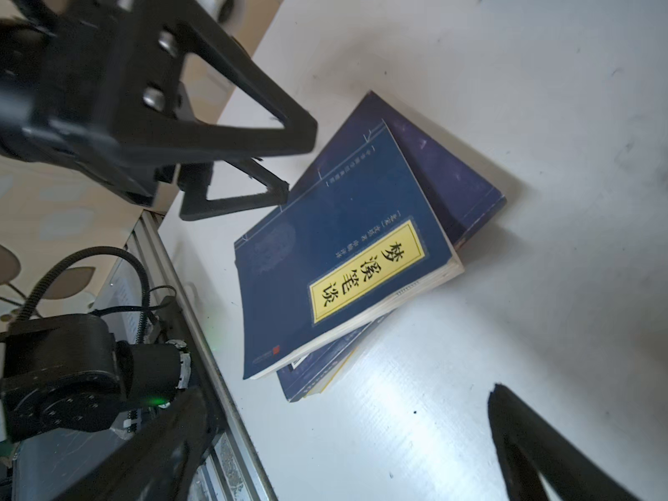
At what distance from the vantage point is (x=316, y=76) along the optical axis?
33.6 centimetres

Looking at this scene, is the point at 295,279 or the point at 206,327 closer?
the point at 295,279

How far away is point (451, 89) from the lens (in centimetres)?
23.4

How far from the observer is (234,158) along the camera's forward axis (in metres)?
0.126

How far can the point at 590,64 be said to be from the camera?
181 mm

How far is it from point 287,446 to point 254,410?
51mm

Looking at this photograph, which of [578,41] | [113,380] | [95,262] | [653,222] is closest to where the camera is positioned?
[653,222]

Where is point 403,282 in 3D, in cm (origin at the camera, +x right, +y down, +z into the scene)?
(4.2, 1.8, 16.8)

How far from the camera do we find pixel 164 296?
41.8 centimetres

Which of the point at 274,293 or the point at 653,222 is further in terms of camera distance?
the point at 274,293

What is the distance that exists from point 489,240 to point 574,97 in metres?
0.104

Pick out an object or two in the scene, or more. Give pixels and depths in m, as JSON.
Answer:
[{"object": "yellow title label", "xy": [336, 278], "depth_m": 0.204}]

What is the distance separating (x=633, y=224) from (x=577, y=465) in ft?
0.516

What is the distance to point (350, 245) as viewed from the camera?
206 millimetres

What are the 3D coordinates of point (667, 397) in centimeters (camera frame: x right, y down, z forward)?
(16.4, 6.8, 13.5)

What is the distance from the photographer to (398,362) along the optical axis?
21.1 cm

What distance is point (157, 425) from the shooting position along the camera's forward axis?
0.075m

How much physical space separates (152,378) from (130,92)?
293mm
